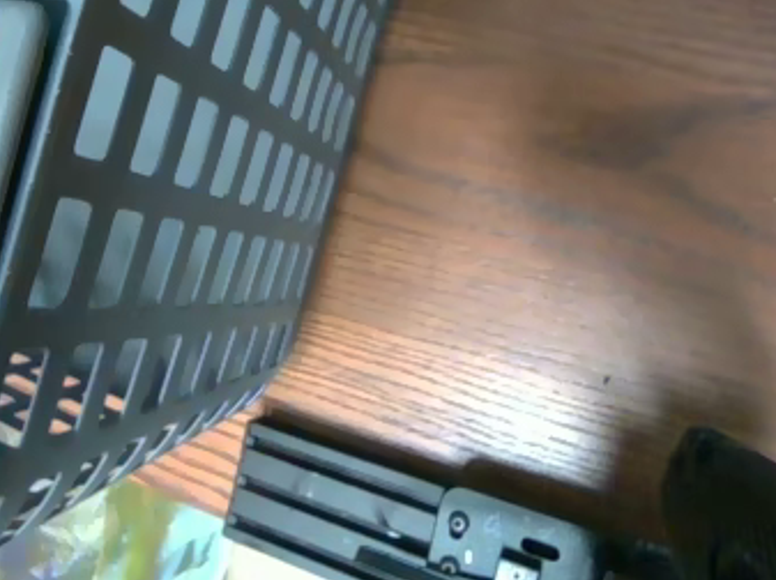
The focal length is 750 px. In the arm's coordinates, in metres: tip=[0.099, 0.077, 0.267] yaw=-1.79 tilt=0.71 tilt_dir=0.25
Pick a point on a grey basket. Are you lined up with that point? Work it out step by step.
Grey basket: at (143, 134)
Spot straight below the gripper: (518, 369)
Error right in the picture ≈ -0.061 m
Error up in the picture ≈ 0.063 m
Picture right, in the arm's axes = (cos(yaw), sin(yaw)) = (cos(-1.79), sin(-1.79)) = (-0.217, -0.976)
Picture up, in the arm's axes = (-sin(yaw), cos(yaw)) = (0.976, -0.217)
Move = error right × picture right + error up × picture up = -0.061 × (-0.217, -0.976) + 0.063 × (0.976, -0.217) = (0.075, 0.046) m
Goal = tip + move = (0.099, 0.077) + (0.075, 0.046) = (0.174, 0.123) m
Distance to move = √(0.075² + 0.046²) = 0.088 m
Lined up (within 0.02 m)? 0.088 ≥ 0.02, so no
